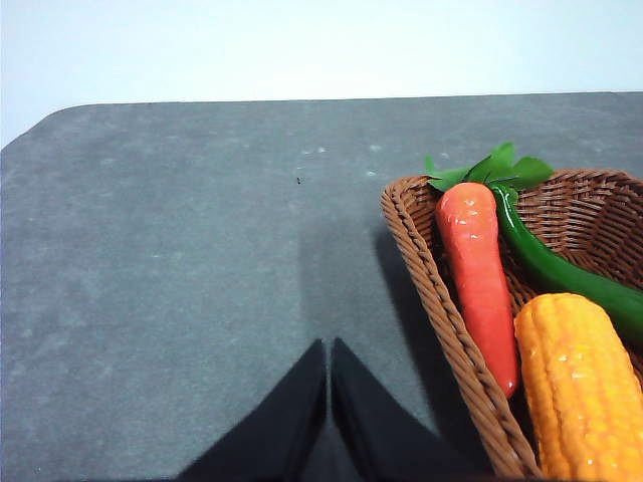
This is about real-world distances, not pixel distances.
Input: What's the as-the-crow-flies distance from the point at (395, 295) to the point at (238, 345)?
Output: About 4.5 inches.
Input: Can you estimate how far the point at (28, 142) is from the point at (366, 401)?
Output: About 24.7 inches, straight-line.
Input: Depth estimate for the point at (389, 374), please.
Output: Somewhere near 10.5 inches.
